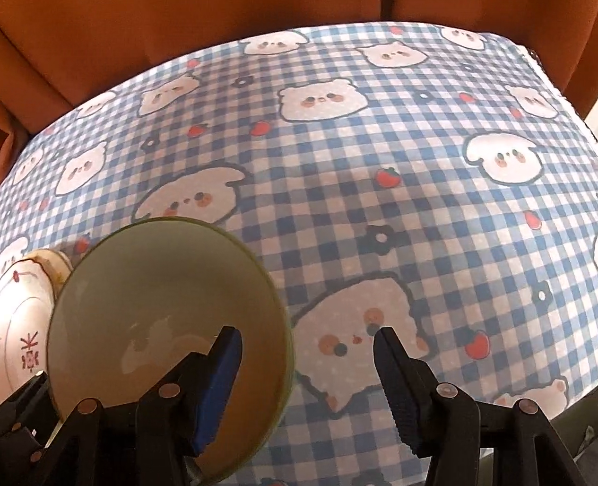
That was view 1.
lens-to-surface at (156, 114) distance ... 33.4 centimeters.
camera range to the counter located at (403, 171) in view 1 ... 25.0 centimeters.
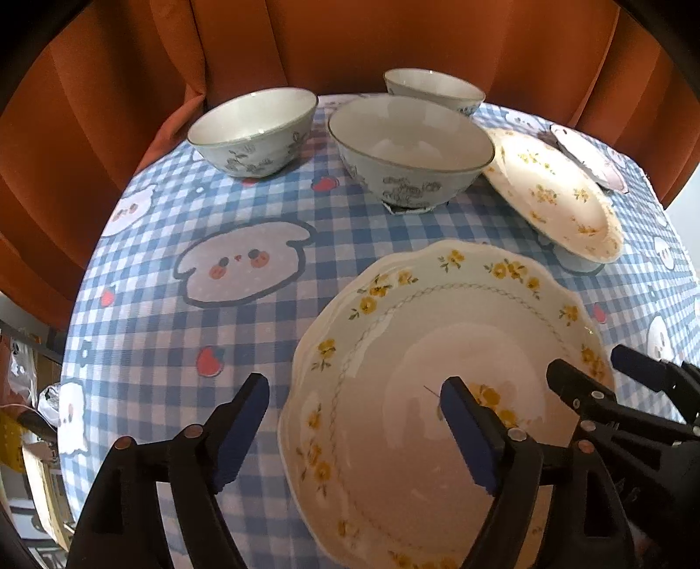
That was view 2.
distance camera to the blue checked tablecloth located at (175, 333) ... 17.0 centimeters.
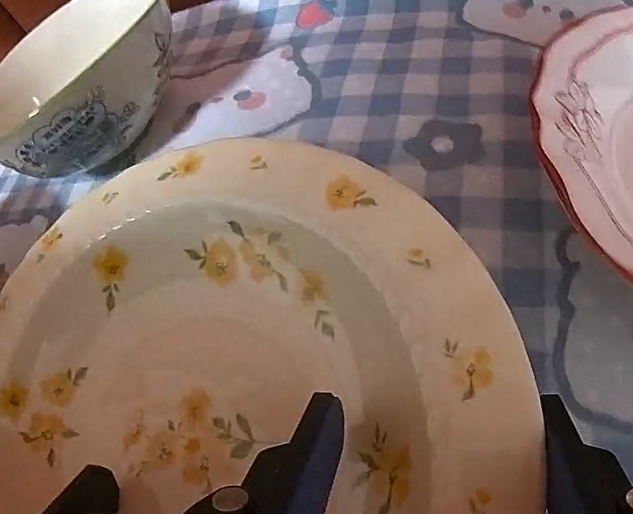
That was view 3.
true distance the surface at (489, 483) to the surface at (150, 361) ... 11.8 centimeters.
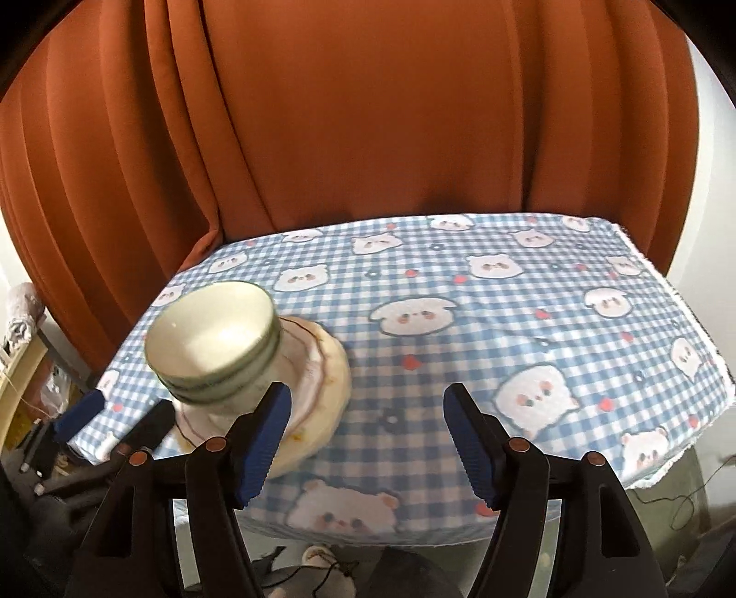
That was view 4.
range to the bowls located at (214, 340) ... 24.7 centimeters.
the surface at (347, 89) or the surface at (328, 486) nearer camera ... The surface at (328, 486).
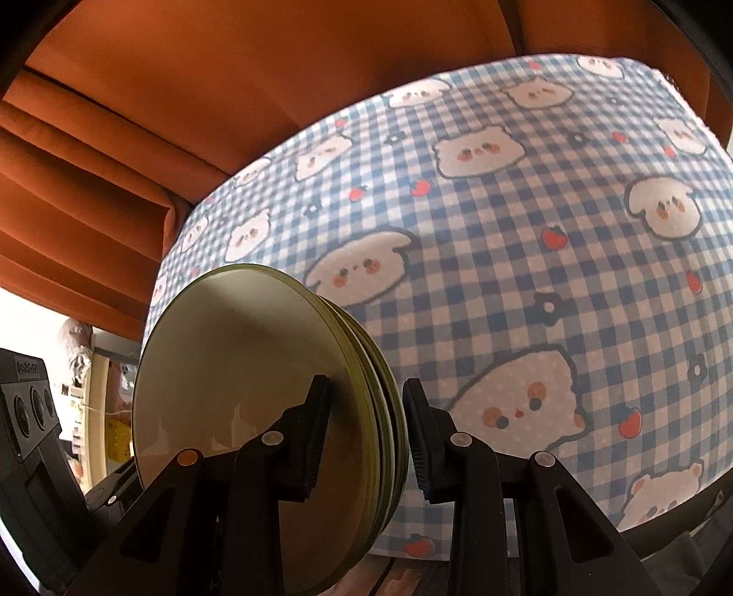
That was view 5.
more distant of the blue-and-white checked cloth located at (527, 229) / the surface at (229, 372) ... The blue-and-white checked cloth located at (527, 229).
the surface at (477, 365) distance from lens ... 19.3 centimeters.
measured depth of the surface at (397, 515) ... 17.9 centimeters.
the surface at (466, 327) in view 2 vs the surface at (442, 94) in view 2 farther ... The surface at (442, 94) in view 2.
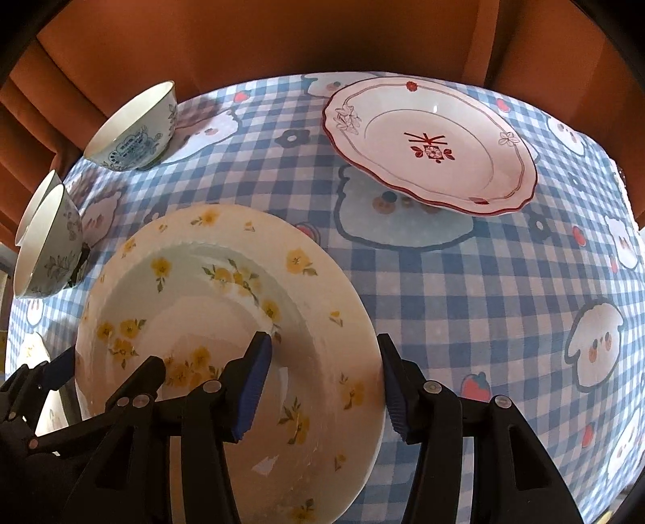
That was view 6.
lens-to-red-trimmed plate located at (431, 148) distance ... 17.0 centimeters.
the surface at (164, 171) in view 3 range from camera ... 16.8 centimeters.
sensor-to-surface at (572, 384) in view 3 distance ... 12.4 centimeters.
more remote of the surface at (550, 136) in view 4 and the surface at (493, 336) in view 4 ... The surface at (550, 136) in view 4.
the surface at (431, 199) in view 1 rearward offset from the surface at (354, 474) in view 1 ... 8.5 centimeters.
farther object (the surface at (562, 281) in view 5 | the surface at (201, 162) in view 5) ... The surface at (201, 162) in view 5.
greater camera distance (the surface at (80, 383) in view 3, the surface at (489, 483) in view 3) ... The surface at (80, 383) in view 3.
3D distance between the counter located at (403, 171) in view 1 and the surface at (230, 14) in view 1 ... 37.9 centimeters.
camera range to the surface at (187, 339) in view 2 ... 16.8 centimeters.
